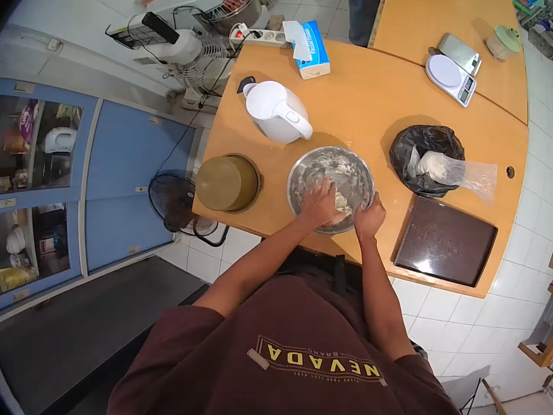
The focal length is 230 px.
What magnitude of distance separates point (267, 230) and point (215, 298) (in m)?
0.44

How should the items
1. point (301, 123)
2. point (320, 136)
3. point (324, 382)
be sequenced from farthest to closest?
point (320, 136)
point (301, 123)
point (324, 382)

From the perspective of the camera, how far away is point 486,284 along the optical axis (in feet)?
1.86

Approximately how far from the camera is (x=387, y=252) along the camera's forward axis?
0.69m

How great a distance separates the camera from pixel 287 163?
0.75 metres

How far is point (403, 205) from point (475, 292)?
469mm

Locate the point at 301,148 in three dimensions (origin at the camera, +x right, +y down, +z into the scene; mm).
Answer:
(79, -192, 745)

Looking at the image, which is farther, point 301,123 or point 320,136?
point 320,136

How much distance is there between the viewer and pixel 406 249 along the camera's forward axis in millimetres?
654

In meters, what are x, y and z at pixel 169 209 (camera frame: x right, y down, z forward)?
(-0.651, 0.006, 1.314)

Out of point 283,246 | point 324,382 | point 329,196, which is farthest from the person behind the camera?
point 329,196

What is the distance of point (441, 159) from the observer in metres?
0.56

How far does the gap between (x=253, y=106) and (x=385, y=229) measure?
0.54m

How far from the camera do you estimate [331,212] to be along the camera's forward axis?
578 mm

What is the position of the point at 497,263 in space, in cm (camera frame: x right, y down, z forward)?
(78.5, 20.2, 54.1)

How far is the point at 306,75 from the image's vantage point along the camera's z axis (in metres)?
0.66

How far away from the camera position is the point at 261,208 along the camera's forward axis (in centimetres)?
76.7

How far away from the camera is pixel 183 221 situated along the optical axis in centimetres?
137.2

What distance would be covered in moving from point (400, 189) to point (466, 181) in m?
0.22

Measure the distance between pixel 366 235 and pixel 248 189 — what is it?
40.5cm

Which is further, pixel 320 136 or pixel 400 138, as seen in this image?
pixel 320 136

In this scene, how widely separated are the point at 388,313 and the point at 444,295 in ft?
4.30
